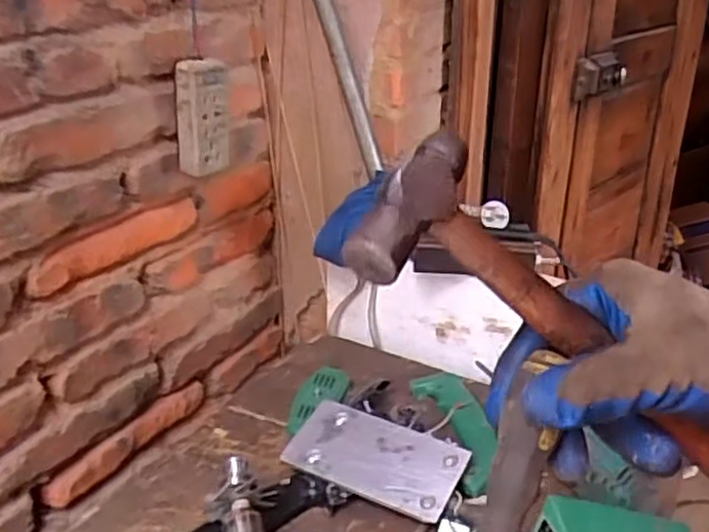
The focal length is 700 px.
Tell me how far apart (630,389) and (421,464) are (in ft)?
1.368

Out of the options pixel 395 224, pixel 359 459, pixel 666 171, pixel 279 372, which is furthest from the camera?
pixel 666 171

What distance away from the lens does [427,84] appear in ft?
3.404

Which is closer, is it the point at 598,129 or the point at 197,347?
the point at 197,347

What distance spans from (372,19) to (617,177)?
26.03 inches

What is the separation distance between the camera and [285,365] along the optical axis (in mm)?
872

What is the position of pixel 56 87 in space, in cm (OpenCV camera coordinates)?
(-28.7, -18.0, 76.2)

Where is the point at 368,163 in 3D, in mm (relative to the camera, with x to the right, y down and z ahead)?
(24, -139, 947)

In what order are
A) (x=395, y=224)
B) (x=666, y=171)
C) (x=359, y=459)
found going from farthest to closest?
(x=666, y=171)
(x=359, y=459)
(x=395, y=224)

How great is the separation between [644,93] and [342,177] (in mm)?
654

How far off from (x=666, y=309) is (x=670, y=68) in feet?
3.993

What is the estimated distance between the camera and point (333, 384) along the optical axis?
2.661ft

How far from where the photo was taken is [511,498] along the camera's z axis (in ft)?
0.970

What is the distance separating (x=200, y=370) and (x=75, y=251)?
0.284 metres

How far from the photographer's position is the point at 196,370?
1046 millimetres

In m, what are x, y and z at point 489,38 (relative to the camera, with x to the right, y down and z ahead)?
(0.211, -0.354, 1.046)

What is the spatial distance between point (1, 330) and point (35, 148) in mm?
185

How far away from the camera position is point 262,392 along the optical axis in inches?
33.14

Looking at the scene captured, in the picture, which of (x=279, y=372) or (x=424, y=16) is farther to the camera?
(x=424, y=16)

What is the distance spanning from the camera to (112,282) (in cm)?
89.0

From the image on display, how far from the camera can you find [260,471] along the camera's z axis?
0.731 meters

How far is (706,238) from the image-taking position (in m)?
2.042

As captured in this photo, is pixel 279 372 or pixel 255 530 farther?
pixel 279 372
